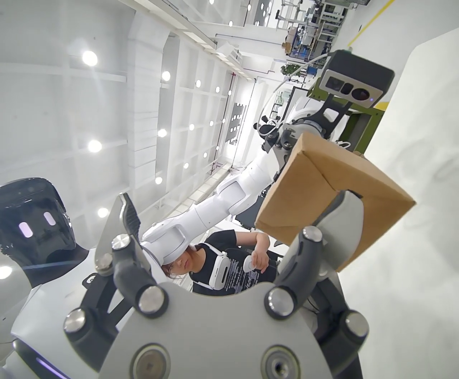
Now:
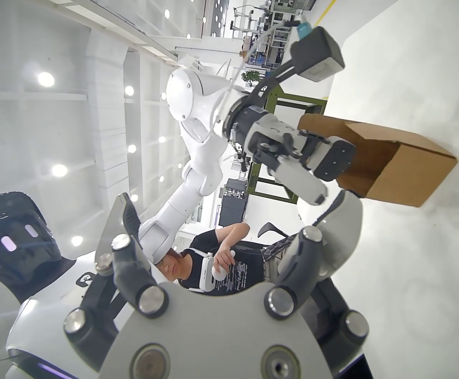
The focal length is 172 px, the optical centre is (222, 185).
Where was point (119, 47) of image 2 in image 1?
[161, 31]
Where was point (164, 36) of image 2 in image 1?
[206, 22]
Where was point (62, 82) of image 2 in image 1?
[104, 62]
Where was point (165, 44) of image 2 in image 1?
[206, 30]
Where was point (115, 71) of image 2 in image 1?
[155, 55]
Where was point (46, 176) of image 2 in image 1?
[82, 150]
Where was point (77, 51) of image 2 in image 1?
[121, 33]
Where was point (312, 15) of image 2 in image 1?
[367, 11]
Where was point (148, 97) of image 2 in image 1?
[183, 84]
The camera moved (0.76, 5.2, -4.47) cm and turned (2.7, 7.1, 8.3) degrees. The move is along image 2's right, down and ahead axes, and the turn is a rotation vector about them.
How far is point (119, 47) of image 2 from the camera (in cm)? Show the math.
Match in image 1: (161, 31)
Lens distortion: too large to triangulate
Depth ≈ 369.3 cm
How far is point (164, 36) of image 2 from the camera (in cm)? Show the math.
Match in image 1: (206, 22)
Lens distortion: too large to triangulate
Depth ≈ 450.6 cm
